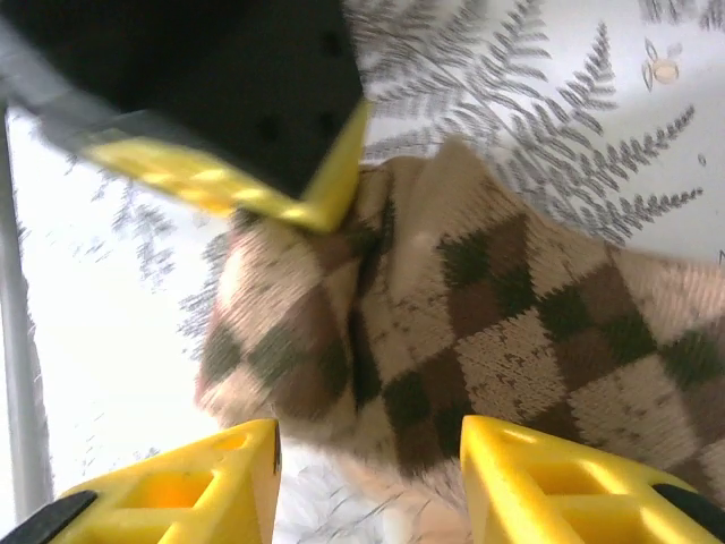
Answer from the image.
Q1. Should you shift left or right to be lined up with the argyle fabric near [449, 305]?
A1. In this image, the argyle fabric near [449, 305] sits on the gripper's right.

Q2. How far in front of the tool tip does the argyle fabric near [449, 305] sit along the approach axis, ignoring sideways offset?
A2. The remaining forward travel before the fingers are even with the argyle fabric near [449, 305] is 3.5cm.

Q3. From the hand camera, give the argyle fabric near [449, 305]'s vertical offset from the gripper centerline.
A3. Aligning the fingers with the argyle fabric near [449, 305], as seen in the wrist camera, takes a vertical move of 1.3cm up.

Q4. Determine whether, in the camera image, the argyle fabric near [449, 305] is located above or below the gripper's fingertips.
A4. In the camera image, the argyle fabric near [449, 305] is above the gripper's fingertips.

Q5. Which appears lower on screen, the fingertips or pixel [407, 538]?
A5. Pixel [407, 538] is lower in the image.

